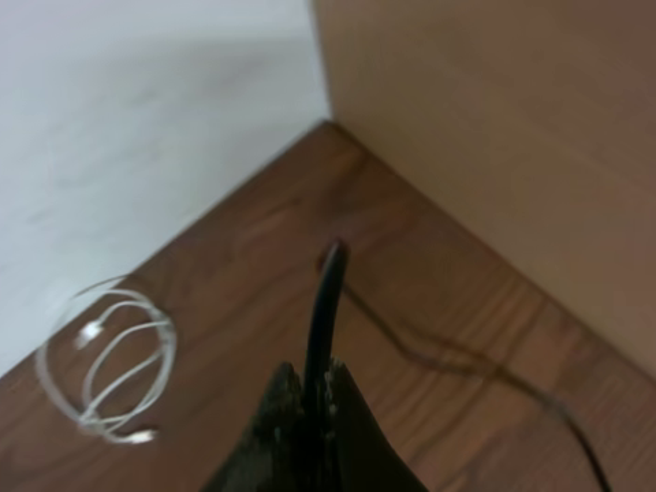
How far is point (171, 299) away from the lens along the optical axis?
43.3 cm

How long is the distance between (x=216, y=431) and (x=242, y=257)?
163 millimetres

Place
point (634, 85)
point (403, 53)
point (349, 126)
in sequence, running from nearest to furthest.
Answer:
point (634, 85) < point (403, 53) < point (349, 126)

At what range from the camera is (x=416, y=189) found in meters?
0.450

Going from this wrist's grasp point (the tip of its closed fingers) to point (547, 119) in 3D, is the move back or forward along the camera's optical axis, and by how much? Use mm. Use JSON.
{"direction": "forward", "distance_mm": 167}

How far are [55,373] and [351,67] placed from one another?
40.1 centimetres

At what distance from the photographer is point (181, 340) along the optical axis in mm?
416

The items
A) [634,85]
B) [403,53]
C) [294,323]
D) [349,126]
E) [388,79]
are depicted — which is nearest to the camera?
[634,85]

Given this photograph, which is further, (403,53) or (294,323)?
(294,323)

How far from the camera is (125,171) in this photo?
36.0 cm

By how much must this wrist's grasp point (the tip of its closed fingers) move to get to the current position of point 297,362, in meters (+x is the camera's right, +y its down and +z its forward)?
(-0.022, 0.070, 0.301)

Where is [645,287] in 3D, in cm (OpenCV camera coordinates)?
(20.5, 2.7, 29.6)

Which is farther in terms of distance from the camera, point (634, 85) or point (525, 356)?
point (525, 356)

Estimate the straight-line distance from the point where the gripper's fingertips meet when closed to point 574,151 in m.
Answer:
0.241

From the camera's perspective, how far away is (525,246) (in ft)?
1.210

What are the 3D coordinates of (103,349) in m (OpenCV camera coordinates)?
(-0.219, 0.101, 0.419)

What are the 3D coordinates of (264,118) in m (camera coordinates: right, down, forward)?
(-0.063, -0.126, 0.435)

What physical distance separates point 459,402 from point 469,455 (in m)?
0.040

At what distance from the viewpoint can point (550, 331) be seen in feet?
1.258

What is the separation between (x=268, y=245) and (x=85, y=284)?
0.180 m

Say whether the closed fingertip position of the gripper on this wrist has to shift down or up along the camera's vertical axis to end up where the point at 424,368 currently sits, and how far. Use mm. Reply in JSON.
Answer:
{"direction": "down", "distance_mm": 69}

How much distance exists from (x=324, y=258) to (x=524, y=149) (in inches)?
8.05

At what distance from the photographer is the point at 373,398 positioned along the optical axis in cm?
37.6

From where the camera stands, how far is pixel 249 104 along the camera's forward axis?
1.343ft

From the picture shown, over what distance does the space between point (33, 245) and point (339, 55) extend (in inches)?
11.93

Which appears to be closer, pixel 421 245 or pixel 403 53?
pixel 403 53

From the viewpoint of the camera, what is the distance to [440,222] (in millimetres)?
437
